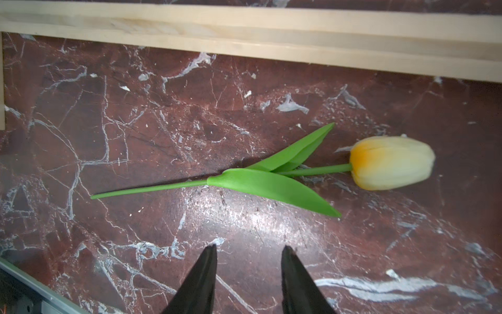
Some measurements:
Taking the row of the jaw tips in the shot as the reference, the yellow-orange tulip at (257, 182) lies above it.
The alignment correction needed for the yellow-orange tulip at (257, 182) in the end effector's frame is 0.8 centimeters to the right and 0.3 centimeters up.
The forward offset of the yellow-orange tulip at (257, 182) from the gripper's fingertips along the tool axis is 5.9 centimeters.
